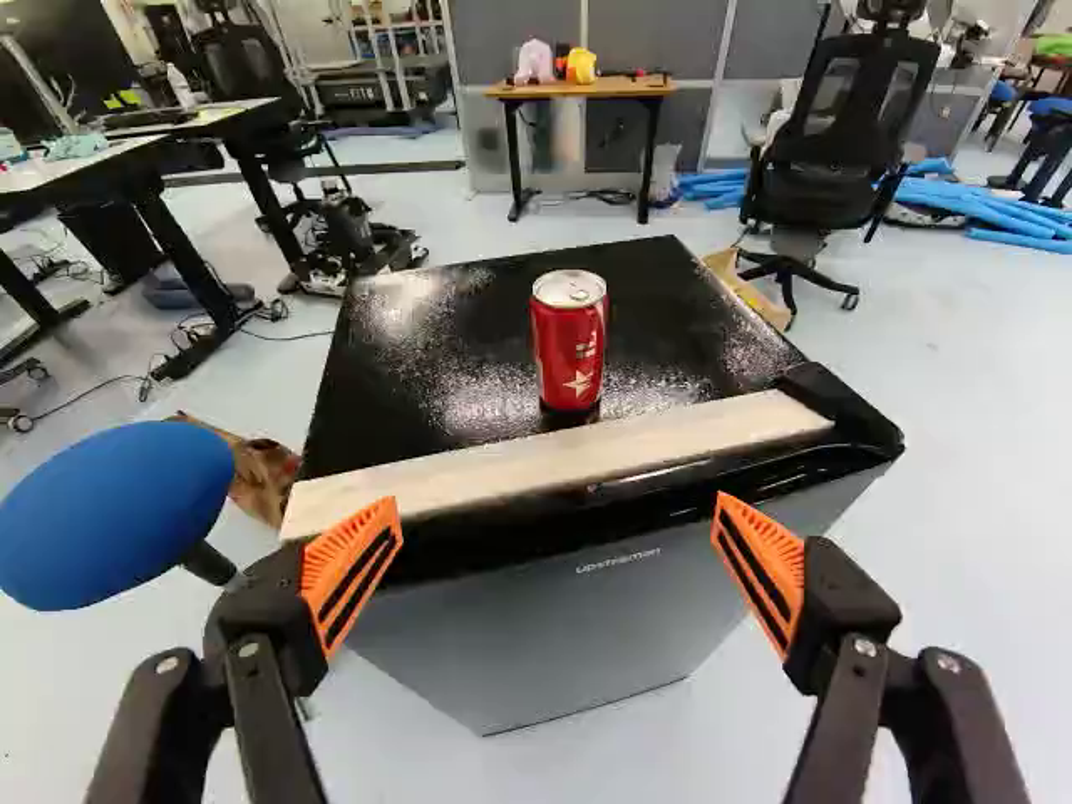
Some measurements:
width across the red drink can at 570,349 = 0.055 m.
the red drink can at 570,349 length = 0.116 m.
nearer to lens (the red drink can at 570,349 / the black fridge at 451,359) = The red drink can.
